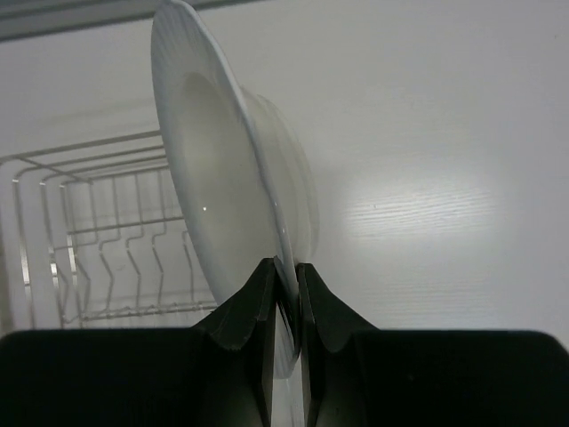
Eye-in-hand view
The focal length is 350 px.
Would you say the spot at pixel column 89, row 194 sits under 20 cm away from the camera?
No
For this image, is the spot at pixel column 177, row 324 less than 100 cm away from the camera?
Yes
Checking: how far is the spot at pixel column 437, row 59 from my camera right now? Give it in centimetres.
Approximately 38.9 cm
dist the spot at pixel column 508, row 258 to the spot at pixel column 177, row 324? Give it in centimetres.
Approximately 39.7 cm
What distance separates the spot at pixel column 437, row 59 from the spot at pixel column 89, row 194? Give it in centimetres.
Approximately 45.0 cm
